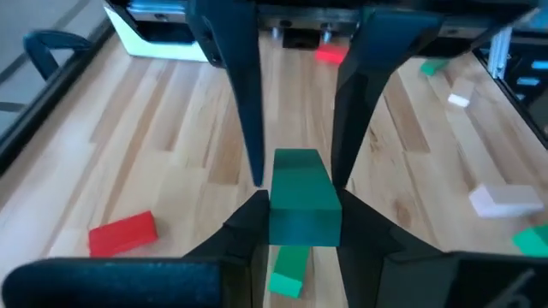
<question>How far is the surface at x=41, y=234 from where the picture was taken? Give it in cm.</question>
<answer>Roughly 28.6 cm.</answer>
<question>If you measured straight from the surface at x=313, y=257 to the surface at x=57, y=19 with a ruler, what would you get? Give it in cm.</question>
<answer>294.6 cm or so.</answer>
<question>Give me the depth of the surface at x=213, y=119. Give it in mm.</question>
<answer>I'd estimate 408 mm.</answer>
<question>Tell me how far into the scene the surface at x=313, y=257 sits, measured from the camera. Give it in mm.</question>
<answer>Close to 291 mm.</answer>
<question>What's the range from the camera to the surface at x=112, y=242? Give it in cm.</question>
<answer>27.3 cm or so.</answer>
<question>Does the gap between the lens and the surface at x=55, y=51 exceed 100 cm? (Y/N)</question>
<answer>N</answer>
